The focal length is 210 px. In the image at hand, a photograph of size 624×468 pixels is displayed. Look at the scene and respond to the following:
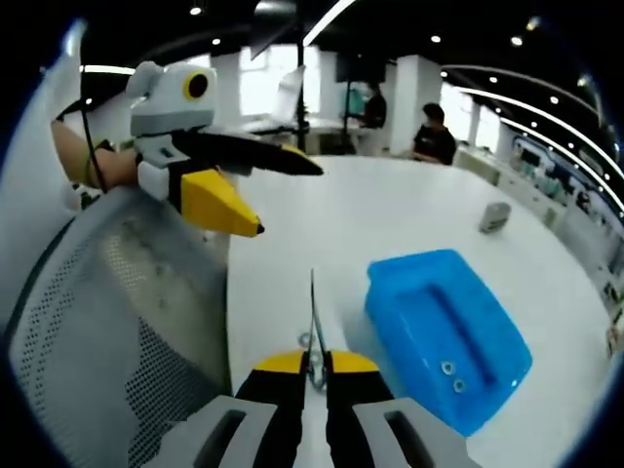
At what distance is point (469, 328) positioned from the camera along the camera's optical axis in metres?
0.167

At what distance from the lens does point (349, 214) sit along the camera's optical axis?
36.0 cm

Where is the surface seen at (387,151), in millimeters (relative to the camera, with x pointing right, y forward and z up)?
(1517, 3790, 2044)

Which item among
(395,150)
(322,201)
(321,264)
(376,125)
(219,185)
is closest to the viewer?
(219,185)

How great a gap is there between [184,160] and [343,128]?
72.47 inches

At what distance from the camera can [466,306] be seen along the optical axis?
6.95 inches

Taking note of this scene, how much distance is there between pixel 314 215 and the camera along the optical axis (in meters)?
0.353

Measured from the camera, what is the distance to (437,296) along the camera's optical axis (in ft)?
0.692

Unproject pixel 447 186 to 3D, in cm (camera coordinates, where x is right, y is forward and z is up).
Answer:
(43.7, 56.0, 20.7)

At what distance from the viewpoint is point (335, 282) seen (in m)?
0.235

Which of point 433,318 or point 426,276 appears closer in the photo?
point 433,318

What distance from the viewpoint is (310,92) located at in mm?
3041

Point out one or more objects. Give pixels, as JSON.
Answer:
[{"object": "tweezers", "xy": [312, 312]}]

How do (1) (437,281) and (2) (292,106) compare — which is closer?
(1) (437,281)

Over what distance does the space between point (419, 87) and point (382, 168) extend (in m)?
3.397

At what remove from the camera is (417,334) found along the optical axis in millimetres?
176

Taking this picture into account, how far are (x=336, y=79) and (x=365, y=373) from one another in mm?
2186

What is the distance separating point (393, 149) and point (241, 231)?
14.225 feet
